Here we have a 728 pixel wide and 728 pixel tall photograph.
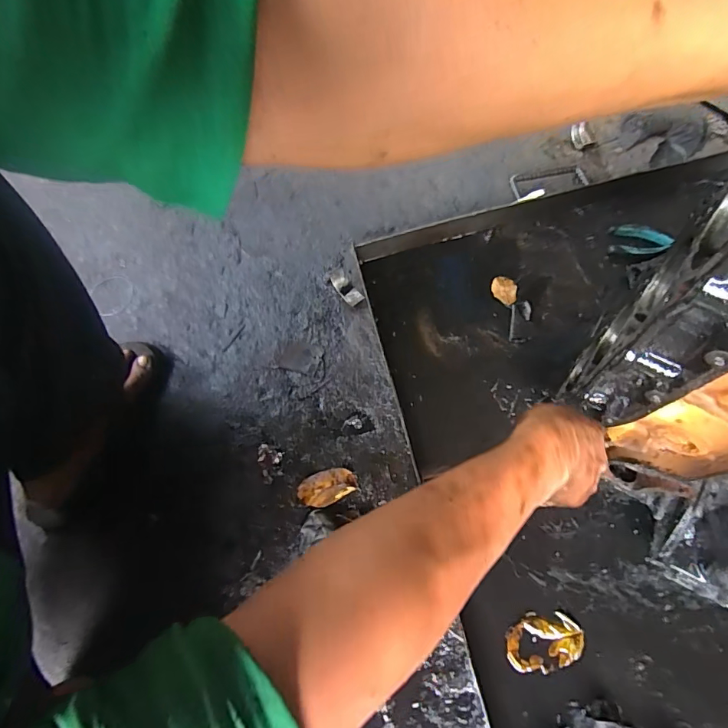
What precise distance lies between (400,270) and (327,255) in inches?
5.22

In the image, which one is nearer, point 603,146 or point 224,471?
point 224,471

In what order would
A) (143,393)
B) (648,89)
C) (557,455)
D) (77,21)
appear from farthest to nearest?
(143,393)
(557,455)
(648,89)
(77,21)

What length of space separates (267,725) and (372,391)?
19.91 inches

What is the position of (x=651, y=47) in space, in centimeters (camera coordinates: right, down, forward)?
(10.3, -11.3, 15.7)

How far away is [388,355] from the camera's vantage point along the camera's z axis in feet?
2.19

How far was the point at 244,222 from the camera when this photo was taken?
2.652 ft

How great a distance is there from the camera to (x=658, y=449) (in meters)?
0.48

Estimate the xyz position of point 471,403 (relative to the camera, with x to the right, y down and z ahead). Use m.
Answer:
(0.156, 0.057, 0.637)

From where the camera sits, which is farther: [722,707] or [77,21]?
[722,707]

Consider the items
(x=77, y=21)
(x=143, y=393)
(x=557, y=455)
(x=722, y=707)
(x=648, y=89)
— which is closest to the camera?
(x=77, y=21)

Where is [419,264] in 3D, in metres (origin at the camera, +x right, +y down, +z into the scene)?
(0.094, -0.168, 0.743)

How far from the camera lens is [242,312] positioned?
29.21 inches

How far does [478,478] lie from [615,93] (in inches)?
8.38

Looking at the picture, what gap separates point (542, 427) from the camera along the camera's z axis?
319mm

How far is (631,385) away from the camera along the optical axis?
0.41 m

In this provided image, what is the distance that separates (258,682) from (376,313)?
57.7cm

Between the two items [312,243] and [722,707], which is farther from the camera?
[312,243]

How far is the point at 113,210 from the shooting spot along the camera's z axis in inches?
31.91

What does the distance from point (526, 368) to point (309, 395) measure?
32.7 cm

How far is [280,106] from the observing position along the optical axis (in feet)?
0.48

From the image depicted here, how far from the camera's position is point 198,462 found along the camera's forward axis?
65.7 centimetres

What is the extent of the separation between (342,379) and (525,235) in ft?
1.29
